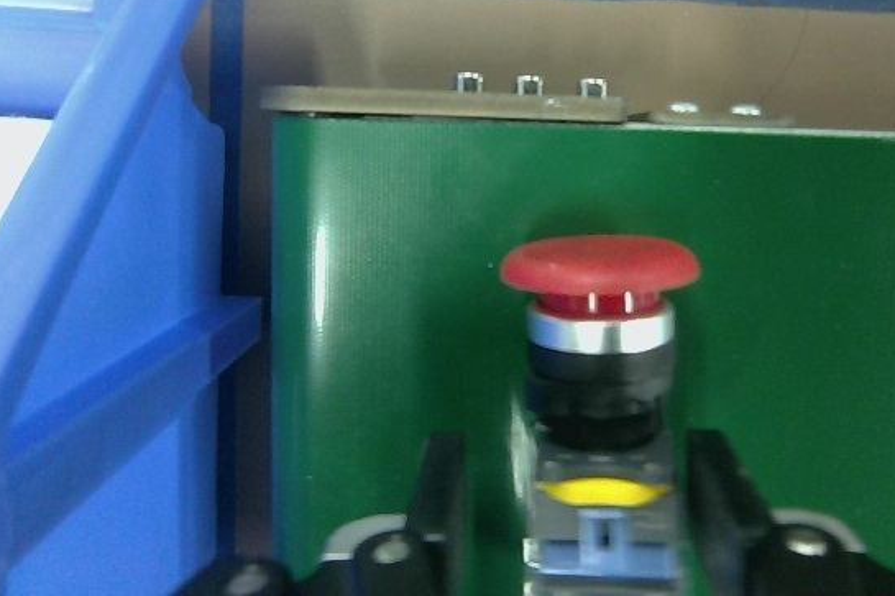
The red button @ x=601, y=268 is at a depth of 0.147 meters.
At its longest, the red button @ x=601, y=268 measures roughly 0.040 meters.
